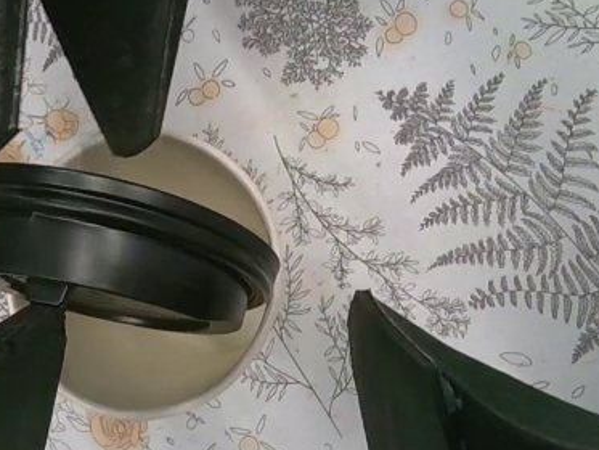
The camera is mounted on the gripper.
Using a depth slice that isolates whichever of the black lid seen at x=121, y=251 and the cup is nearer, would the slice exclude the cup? yes
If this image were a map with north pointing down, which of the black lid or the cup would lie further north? the cup
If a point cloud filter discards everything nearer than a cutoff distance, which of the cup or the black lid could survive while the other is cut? the cup
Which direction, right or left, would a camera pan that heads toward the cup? left
